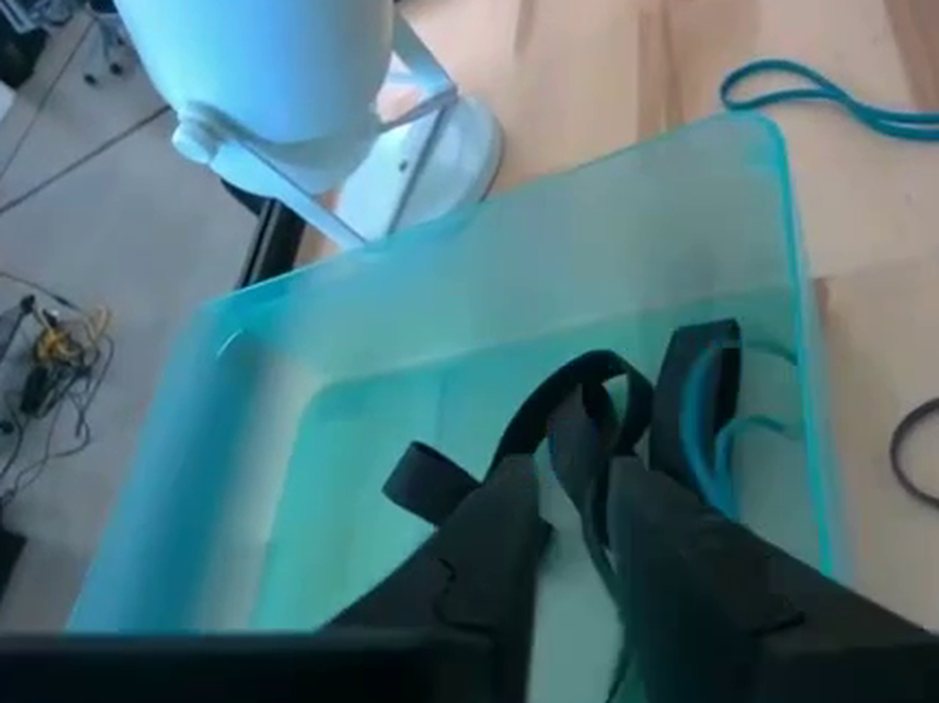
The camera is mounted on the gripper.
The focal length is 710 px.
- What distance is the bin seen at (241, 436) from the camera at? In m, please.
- roughly 0.325 meters
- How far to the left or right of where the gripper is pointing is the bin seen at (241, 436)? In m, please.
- 0.134 meters to the left
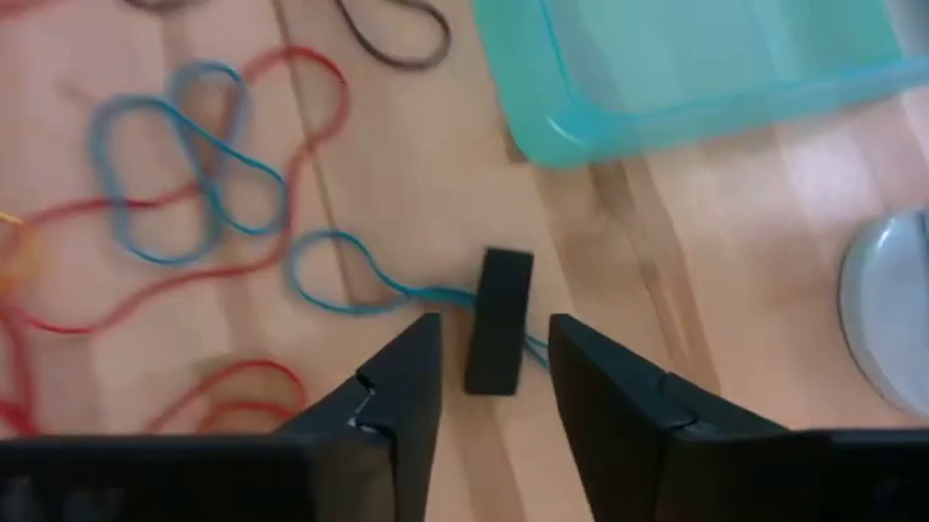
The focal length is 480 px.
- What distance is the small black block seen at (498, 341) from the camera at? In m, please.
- roughly 0.182 meters
